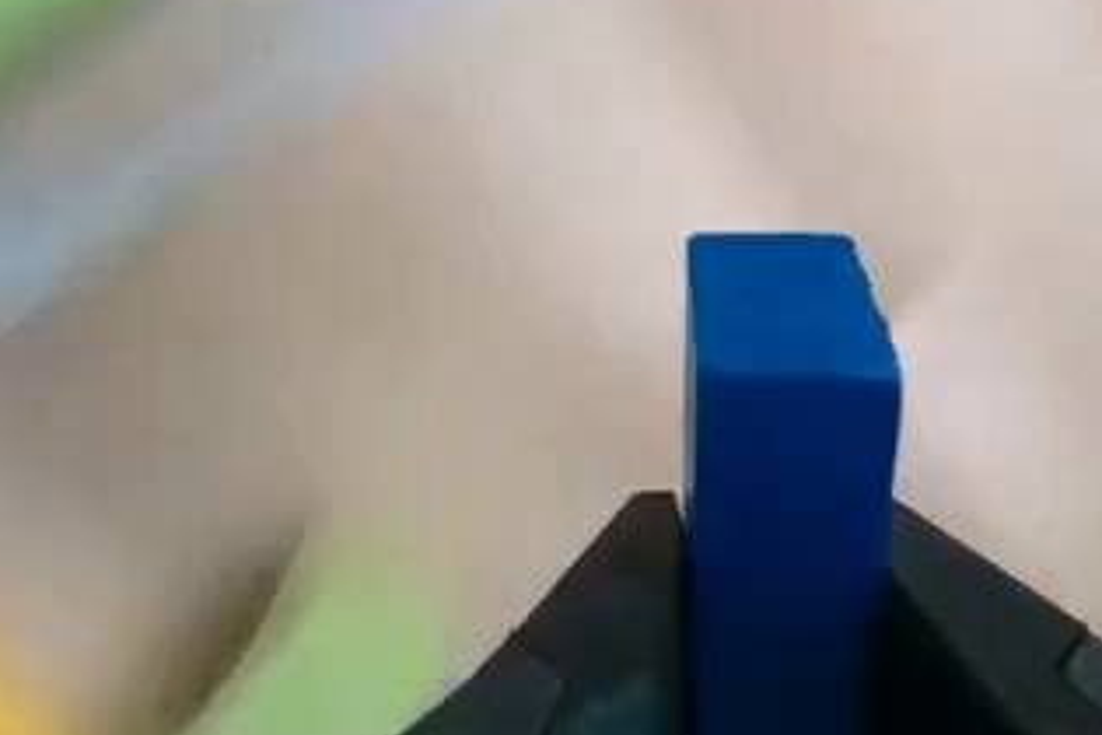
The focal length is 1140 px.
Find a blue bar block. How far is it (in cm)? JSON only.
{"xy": [795, 369], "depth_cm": 7.4}
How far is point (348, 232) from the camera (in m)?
0.205
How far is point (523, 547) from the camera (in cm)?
23.3
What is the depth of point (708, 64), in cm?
22.4
